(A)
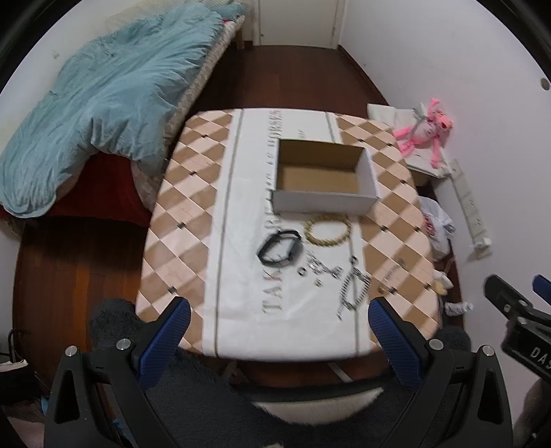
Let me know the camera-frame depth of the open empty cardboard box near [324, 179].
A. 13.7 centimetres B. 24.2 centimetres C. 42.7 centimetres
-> C
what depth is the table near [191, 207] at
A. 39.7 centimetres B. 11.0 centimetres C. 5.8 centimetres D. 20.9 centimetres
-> A
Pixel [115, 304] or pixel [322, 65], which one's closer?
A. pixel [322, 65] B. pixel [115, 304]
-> B
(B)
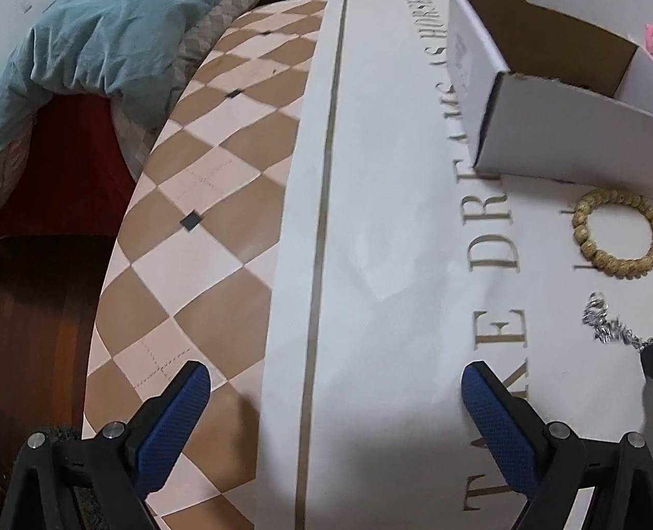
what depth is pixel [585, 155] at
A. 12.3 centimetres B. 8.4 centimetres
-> A
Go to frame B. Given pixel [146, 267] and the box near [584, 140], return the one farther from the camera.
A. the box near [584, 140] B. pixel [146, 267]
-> B
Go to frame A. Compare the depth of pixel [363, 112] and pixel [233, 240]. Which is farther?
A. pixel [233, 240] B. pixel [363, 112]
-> B
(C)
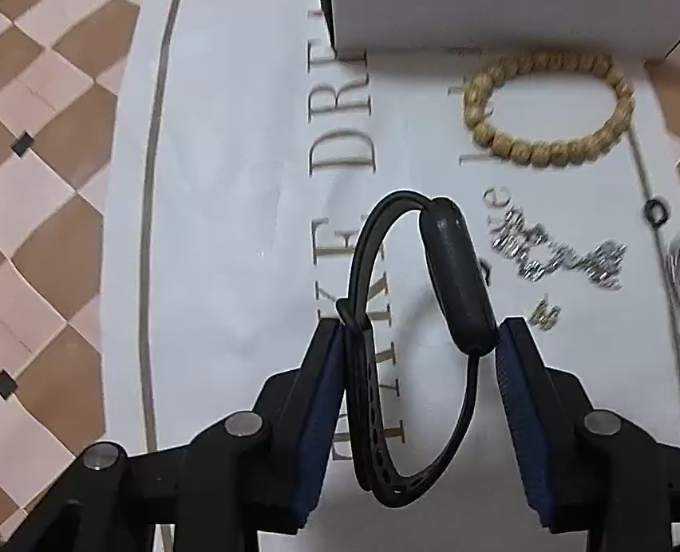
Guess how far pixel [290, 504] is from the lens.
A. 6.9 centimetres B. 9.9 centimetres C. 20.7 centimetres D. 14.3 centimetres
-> A
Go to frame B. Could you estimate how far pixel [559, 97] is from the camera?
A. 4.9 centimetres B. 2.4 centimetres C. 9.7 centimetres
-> C
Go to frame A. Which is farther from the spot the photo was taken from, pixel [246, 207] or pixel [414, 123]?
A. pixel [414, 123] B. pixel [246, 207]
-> A
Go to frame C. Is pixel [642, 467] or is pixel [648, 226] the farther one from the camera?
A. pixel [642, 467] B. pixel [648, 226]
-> B
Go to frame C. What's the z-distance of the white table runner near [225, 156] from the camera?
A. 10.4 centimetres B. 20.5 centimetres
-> B
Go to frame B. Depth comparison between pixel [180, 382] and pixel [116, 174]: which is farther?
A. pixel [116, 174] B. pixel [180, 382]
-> A
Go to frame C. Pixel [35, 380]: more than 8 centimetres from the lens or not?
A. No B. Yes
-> B
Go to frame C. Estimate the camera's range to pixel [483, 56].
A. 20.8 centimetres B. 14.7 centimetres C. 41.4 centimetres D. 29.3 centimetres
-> A
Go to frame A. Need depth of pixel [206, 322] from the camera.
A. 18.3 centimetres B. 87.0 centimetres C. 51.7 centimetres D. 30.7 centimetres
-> D
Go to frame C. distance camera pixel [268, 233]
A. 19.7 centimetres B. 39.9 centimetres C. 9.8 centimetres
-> A
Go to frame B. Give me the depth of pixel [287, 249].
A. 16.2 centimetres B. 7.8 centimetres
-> A
